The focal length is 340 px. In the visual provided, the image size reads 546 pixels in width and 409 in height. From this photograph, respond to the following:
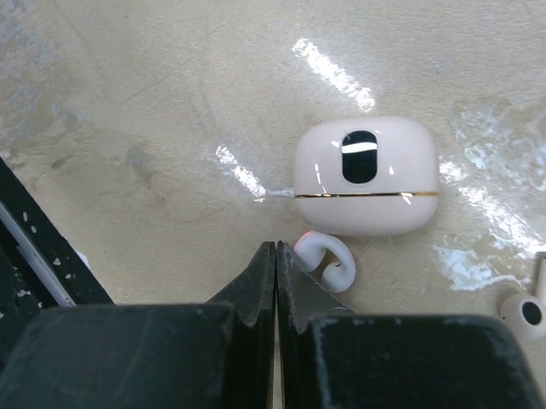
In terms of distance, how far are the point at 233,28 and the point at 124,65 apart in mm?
65

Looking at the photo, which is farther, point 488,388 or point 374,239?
point 374,239

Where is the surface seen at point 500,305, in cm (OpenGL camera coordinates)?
(8.3, -3.6, -12.5)

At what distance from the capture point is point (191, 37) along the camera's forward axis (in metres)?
0.166

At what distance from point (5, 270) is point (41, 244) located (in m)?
0.025

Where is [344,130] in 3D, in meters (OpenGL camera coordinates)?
(0.023, 0.028, -0.121)

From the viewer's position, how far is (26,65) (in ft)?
0.667

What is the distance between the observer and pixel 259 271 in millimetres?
105

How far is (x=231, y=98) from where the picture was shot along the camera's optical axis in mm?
159

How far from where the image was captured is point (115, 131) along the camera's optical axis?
0.597ft

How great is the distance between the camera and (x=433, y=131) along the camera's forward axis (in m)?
0.131

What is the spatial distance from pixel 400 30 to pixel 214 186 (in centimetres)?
10.5

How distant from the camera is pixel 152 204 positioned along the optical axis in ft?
0.575

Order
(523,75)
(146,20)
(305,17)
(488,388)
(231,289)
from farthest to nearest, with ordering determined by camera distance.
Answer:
(146,20) > (305,17) > (523,75) > (231,289) > (488,388)

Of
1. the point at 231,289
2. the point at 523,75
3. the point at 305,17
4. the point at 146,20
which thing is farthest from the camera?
the point at 146,20

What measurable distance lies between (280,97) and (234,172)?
4.0 centimetres

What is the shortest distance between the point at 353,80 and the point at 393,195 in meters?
0.056

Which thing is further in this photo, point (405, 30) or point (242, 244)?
point (242, 244)

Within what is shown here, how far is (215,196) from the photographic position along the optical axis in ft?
0.535

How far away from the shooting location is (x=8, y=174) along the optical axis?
0.745 ft

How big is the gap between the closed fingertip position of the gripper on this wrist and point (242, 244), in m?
0.019

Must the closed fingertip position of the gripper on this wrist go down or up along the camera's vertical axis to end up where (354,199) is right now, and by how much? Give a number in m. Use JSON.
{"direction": "up", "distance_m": 0.021}

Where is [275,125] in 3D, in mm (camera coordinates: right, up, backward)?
(-2, 38, -153)

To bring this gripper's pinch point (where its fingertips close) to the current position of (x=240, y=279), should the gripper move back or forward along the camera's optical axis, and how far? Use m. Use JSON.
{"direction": "back", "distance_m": 0.051}

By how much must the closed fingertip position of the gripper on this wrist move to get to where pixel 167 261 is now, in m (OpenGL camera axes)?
(-0.057, -0.009, -0.024)

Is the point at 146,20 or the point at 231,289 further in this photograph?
the point at 146,20

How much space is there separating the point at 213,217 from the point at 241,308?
92mm
